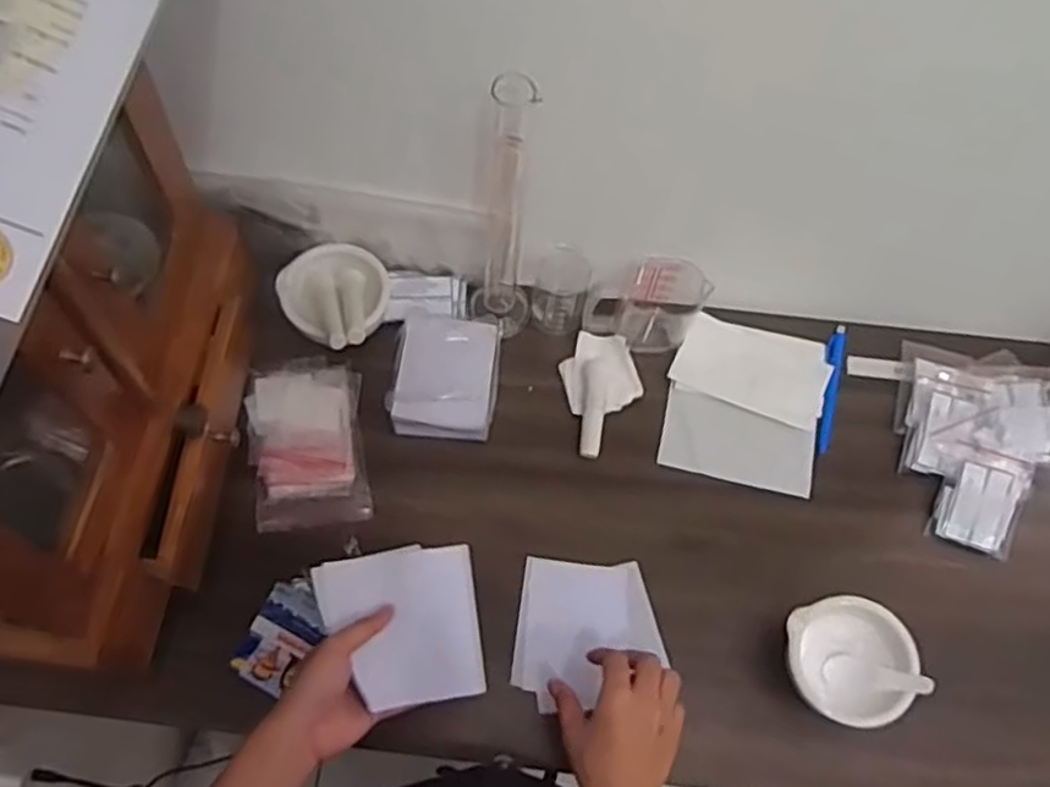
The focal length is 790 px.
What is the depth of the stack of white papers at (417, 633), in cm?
58.8
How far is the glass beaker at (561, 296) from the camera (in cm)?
75.0
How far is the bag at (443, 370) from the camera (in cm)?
73.0
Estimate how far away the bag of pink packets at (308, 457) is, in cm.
71.3
